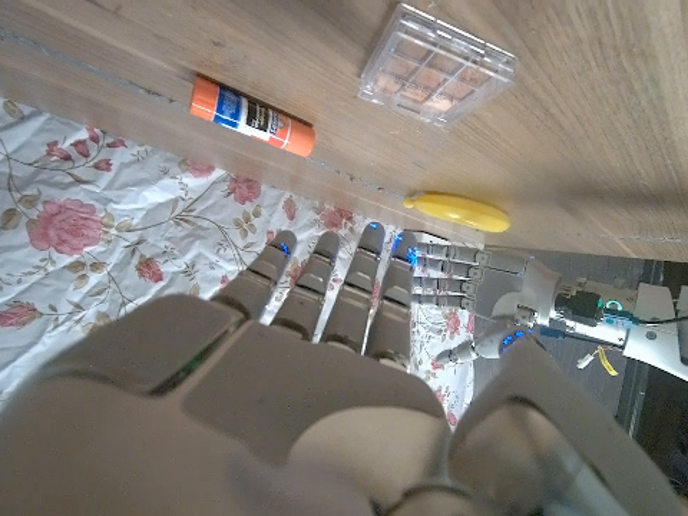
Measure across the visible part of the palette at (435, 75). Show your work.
Real size ≈ 7.6 cm
Edge pixels: (375, 46), (485, 99)
Apparent size = √((485 - 375)² + (99 - 46)²) = 122 px
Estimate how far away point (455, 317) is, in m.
1.077
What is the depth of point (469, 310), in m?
0.445
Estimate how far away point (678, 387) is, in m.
1.374
